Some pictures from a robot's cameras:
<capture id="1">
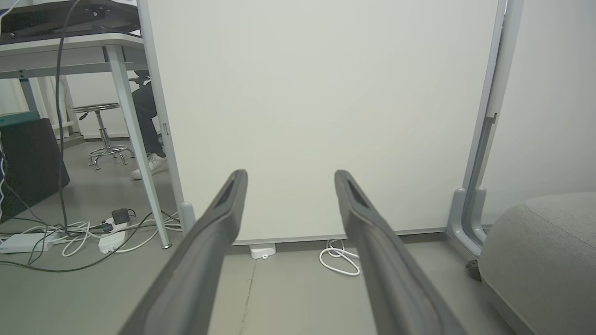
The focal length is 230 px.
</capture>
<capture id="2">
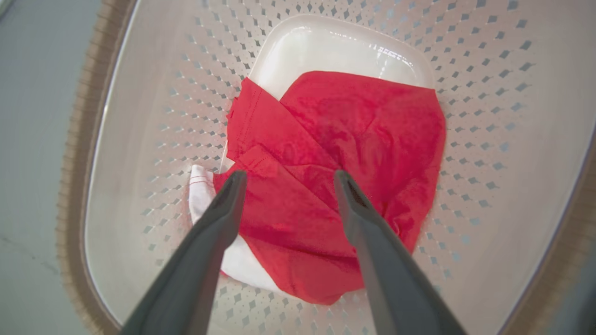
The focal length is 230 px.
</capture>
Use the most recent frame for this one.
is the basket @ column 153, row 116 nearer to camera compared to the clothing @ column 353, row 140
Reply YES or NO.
YES

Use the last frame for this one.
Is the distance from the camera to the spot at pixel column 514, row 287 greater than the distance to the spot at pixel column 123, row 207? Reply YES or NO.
NO

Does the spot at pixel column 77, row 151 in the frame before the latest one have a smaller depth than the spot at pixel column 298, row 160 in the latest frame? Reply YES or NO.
NO

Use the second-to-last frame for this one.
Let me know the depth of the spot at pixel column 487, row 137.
73.5 centimeters

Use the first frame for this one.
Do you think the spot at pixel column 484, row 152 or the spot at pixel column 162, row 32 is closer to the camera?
the spot at pixel column 162, row 32

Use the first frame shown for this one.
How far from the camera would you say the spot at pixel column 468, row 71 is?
66.1 centimeters

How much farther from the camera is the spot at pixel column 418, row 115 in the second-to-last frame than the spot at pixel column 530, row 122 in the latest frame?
58.8 centimeters

